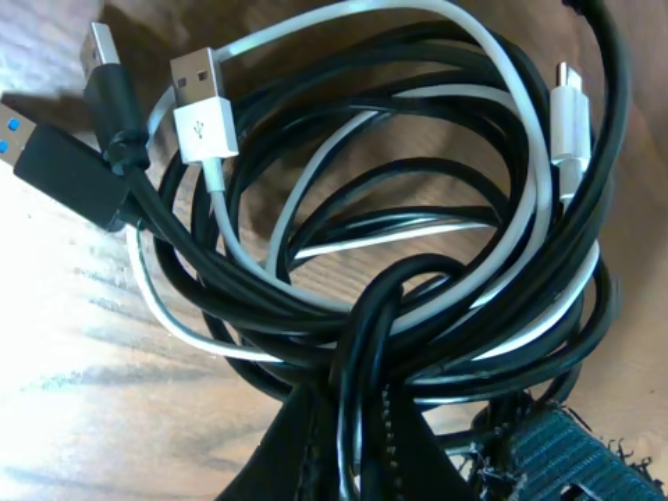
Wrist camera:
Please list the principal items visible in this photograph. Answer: Black cables, white cables, USB plugs, teal fabric
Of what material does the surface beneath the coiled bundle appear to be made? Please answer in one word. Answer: Wood
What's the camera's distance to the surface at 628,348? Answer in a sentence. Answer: In camera coordinates, the surface at 628,348 has a depth of 36.2 centimeters.
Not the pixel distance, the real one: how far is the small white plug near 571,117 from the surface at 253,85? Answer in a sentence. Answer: The small white plug near 571,117 and the surface at 253,85 are 8.7 centimeters apart.
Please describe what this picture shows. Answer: A bundle of black and white USB cables lies coiled on a wood-grained surface, with dark gripper fingers at the bottom edge and a frayed piece of teal fabric at the lower right.
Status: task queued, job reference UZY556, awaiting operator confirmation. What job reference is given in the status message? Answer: The job reference is UZY556.
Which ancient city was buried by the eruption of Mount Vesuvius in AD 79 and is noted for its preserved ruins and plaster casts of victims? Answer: Pompeii
